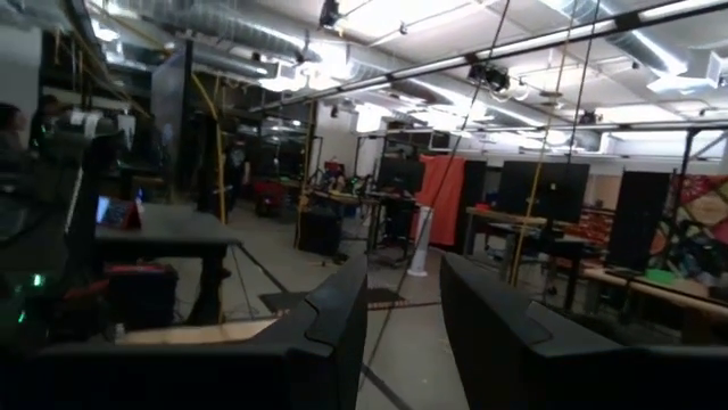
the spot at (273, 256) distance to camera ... 14.4 feet
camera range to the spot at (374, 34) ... 14.1 feet
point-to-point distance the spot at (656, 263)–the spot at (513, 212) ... 3.2 feet
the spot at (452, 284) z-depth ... 0.3 feet
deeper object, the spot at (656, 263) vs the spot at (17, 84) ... the spot at (17, 84)
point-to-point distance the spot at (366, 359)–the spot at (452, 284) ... 8.2 feet
